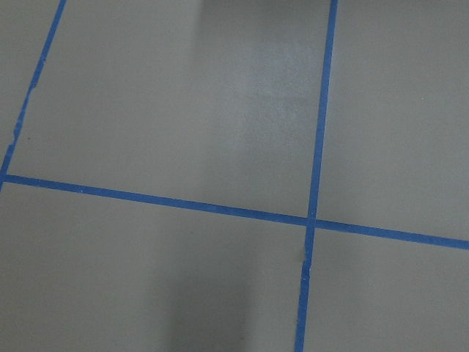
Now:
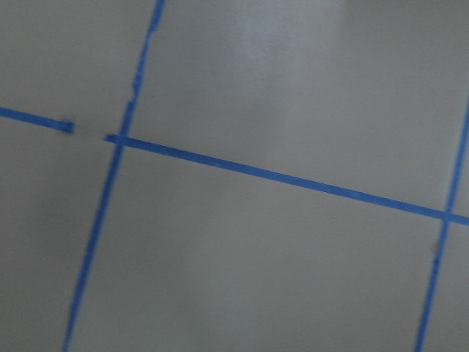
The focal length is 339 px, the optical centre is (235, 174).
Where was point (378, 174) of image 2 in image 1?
[234, 186]
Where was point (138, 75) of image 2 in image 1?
[19, 123]
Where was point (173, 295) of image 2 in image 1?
[35, 316]
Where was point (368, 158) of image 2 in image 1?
[223, 172]
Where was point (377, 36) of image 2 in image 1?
[225, 66]
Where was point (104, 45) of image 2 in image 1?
out of view
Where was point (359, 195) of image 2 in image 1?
[216, 208]
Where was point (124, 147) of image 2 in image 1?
[3, 183]
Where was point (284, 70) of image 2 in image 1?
[142, 104]
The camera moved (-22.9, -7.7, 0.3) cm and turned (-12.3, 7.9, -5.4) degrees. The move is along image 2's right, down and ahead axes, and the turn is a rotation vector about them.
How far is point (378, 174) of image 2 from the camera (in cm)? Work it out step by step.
Same point in image 1: (234, 186)
Lens distortion: small
With the camera's turn undone = (234, 186) rotated by (12.3, -7.9, 5.4) degrees = (189, 110)
Parallax in x = 189 - 378 = -189 px
Pixels from centre = 189 - 235 = -46 px
Depth = (focal length · move right - pixels from centre · move ahead) / parallax = (339 · (-22.9) - (-46) · 0.3) / (-189) = (-7763.1 - (-13.8)) / (-189) = -7749.3 / (-189) = 41.0 cm
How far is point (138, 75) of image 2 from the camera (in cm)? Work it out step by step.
Same point in image 1: (19, 123)
Lens distortion: small
With the camera's turn undone = (19, 123) rotated by (12.3, -7.9, 5.4) degrees = (-62, 7)
Parallax in x = -62 - 138 = -200 px
Pixels from centre = -62 - 235 = -297 px
Depth = (focal length · move right - pixels from centre · move ahead) / parallax = (339 · (-22.9) - (-297) · 0.3) / (-200) = (-7763.1 - (-89.1)) / (-200) = -7674 / (-200) = 38.4 cm
